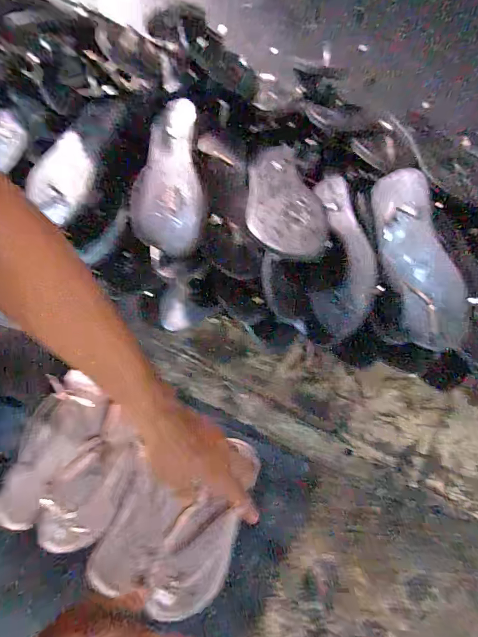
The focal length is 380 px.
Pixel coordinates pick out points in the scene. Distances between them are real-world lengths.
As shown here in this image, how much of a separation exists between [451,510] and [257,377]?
33.3cm

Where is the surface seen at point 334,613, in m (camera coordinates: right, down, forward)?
(0.127, 0.393, 0.501)

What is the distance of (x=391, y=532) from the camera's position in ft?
1.75

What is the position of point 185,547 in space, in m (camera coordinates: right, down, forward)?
(-0.071, 0.308, 0.507)

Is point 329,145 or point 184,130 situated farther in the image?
point 329,145

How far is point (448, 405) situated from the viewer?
0.58 m

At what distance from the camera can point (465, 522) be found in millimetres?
535

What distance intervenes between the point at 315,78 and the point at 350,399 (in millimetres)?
509

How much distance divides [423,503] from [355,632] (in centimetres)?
19.0

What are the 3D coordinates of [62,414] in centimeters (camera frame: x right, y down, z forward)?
(-26.4, 14.4, 56.3)

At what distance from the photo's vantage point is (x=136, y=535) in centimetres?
51.3

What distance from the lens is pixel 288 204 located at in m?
0.48

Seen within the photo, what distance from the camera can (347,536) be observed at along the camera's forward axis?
1.747 feet

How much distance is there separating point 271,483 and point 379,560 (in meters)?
0.18

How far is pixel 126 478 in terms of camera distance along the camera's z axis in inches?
21.39

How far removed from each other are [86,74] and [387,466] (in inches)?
30.23

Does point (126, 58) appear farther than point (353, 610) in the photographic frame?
Yes

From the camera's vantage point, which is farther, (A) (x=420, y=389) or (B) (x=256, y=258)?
(A) (x=420, y=389)

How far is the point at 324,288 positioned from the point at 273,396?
0.19m

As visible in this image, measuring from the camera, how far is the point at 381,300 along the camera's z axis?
0.48 m

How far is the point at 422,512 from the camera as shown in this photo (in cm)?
53.9
